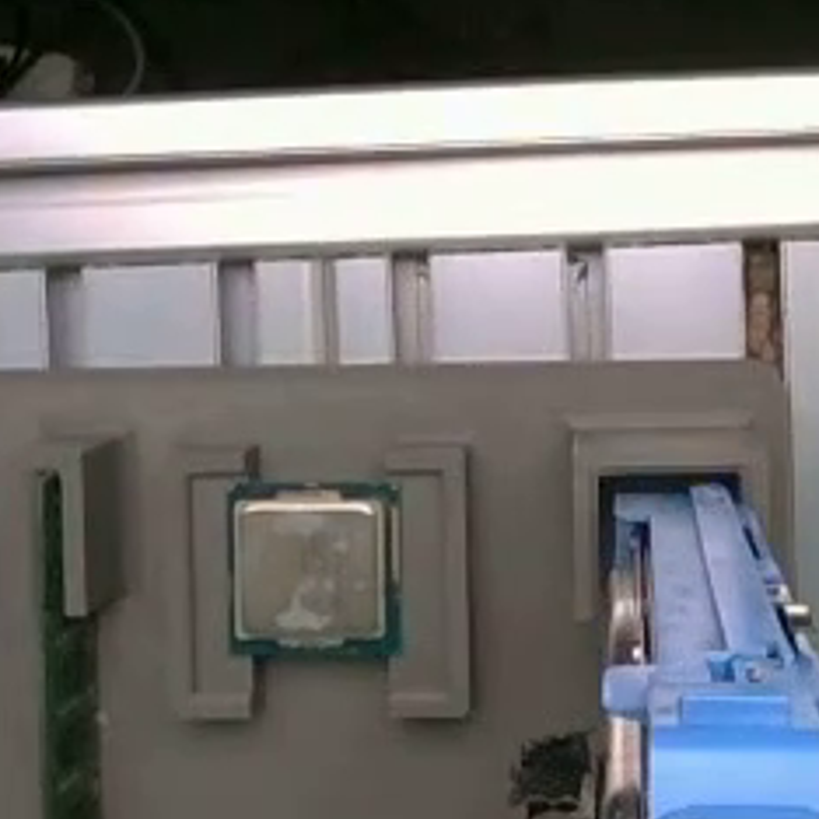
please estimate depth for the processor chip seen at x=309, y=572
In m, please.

I'd estimate 0.294 meters.

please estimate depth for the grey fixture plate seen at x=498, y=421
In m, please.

I'd estimate 0.306 meters.

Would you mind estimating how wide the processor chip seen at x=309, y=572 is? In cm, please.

I'd estimate 3.7 centimeters.

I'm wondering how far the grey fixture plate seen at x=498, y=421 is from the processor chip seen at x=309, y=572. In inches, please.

Looks like 2.0 inches.

